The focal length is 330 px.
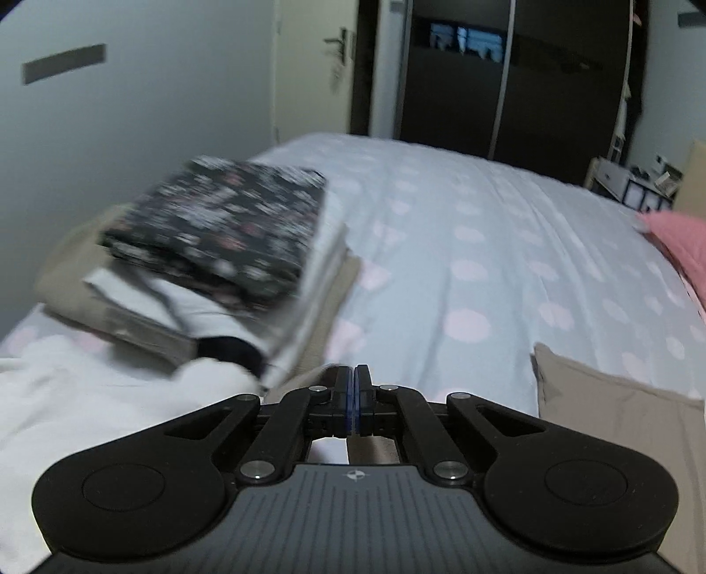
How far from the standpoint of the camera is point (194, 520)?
4.1cm

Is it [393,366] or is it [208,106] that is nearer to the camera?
[393,366]

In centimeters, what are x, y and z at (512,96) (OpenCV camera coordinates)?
(112.4, -141.2, 187.6)

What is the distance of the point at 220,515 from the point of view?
0.044 meters

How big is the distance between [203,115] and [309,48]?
0.945 metres

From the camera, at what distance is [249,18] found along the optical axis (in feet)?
5.256

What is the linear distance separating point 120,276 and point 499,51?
254.6 cm

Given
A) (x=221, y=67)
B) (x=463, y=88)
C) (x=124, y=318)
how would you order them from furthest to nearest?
(x=463, y=88) → (x=221, y=67) → (x=124, y=318)

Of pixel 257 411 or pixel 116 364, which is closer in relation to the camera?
pixel 257 411

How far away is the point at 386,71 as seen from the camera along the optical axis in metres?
2.020

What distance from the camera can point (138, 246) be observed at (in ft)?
0.924

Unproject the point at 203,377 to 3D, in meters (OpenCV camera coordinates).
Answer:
(-0.102, 0.057, 0.197)

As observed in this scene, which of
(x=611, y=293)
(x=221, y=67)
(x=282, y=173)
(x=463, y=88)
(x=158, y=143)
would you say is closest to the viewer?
(x=282, y=173)

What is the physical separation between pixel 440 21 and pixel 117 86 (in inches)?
83.19

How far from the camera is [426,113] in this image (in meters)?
2.186

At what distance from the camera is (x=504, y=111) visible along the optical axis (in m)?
1.963

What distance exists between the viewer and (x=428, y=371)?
1.260ft

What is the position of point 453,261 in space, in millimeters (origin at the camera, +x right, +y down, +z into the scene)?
(181, -56, 596)

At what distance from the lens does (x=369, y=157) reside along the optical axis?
112.8cm

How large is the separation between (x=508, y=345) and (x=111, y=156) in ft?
5.648

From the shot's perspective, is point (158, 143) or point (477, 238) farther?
point (158, 143)

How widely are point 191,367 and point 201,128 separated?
6.583 ft

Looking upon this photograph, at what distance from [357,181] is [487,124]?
177.7cm
